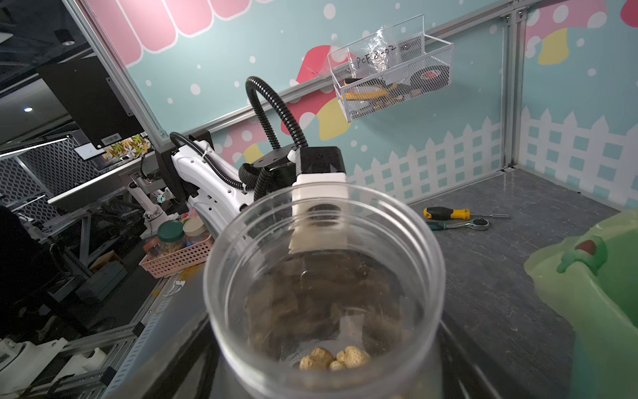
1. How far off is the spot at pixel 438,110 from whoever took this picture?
68.2 cm.
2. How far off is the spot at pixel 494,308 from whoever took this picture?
39.9 cm.
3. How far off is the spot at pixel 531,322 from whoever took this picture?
36.4 cm.
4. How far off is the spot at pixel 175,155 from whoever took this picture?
37.7 cm.
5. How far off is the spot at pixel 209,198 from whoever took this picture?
43.0 cm.
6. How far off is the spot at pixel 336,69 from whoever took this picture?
58.4 cm.
